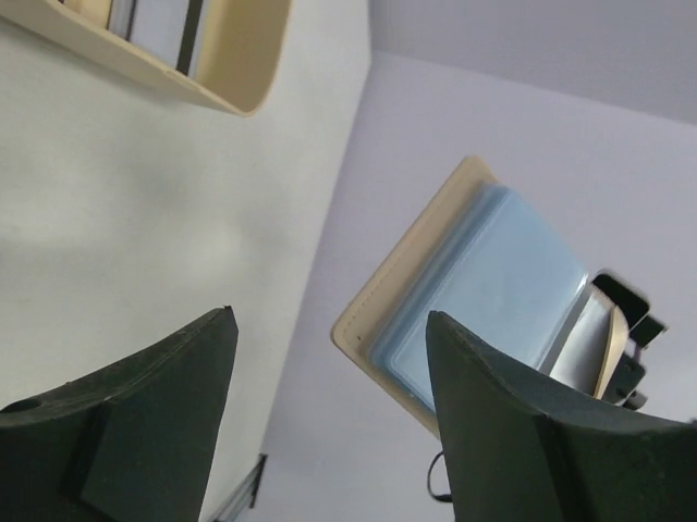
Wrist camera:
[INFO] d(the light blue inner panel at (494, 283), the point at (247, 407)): 47.6 centimetres.
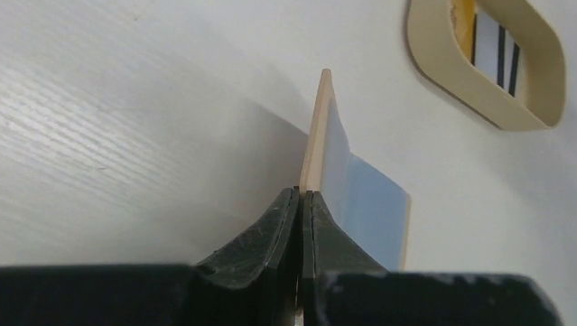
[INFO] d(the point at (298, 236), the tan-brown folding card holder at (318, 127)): 6.0 centimetres.
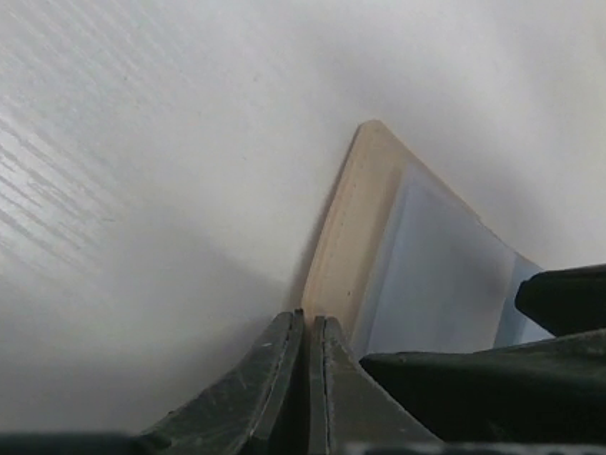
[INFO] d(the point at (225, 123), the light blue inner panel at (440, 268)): 8.1 centimetres.
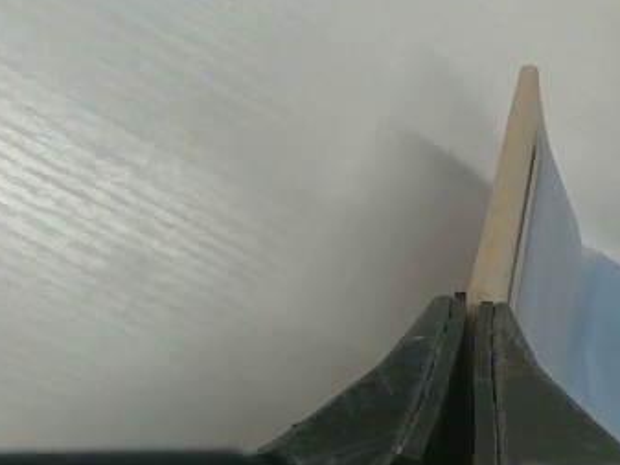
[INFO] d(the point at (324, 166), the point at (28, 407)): 8.7 centimetres.
